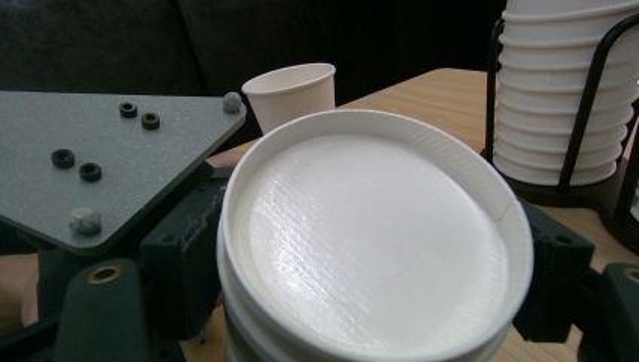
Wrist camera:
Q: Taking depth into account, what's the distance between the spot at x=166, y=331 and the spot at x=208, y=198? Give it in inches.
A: 1.2 in
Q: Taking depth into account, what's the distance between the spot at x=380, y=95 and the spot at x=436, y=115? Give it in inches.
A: 5.3 in
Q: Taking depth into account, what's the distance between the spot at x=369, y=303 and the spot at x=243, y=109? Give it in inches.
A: 2.7 in
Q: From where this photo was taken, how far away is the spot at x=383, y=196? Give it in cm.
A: 8.1 cm
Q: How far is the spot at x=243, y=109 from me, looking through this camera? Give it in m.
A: 0.102 m
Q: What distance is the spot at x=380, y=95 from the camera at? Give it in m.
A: 0.545 m
